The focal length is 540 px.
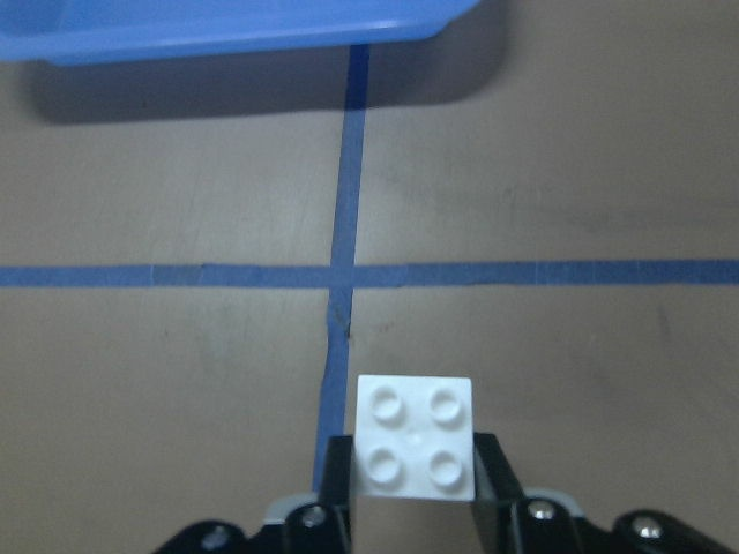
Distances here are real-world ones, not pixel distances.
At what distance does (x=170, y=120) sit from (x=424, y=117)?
12.6cm

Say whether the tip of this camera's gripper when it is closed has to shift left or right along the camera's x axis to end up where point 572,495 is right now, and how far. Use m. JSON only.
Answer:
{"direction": "right", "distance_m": 0.055}

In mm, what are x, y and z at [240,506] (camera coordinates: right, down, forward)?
(-47, 83, 193)

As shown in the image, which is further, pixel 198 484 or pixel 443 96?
pixel 443 96

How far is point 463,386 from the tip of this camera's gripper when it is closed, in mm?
34

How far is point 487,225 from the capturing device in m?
0.218

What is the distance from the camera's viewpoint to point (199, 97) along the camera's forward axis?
0.878ft

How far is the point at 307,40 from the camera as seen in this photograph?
237mm

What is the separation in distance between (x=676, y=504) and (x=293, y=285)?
15.6cm

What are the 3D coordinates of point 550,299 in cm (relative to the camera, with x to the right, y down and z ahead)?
(6.7, 0.8, 20.3)

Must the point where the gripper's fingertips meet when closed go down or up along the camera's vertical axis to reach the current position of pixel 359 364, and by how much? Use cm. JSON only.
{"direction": "up", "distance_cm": 2.4}

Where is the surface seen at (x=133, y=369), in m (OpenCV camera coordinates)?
(-0.098, 0.038, 0.220)

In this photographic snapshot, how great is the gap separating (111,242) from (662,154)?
240mm

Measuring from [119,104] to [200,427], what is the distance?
6.83 inches

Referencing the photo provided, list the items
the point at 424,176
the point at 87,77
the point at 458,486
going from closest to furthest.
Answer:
the point at 458,486 < the point at 424,176 < the point at 87,77

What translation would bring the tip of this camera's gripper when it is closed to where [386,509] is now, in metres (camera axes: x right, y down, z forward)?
(-0.007, 0.022, 0.025)

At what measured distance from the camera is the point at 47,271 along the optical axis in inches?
9.61

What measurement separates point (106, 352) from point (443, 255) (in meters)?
0.146

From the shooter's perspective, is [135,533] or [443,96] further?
[443,96]

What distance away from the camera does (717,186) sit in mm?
209

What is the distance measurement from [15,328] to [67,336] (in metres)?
0.027

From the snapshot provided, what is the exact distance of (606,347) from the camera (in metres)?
0.193

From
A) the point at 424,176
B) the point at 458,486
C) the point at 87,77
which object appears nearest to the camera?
the point at 458,486

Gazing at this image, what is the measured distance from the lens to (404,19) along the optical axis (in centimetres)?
22.3

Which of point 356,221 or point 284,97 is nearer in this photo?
point 356,221

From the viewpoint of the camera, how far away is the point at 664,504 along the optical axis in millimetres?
172

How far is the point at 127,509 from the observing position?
199mm
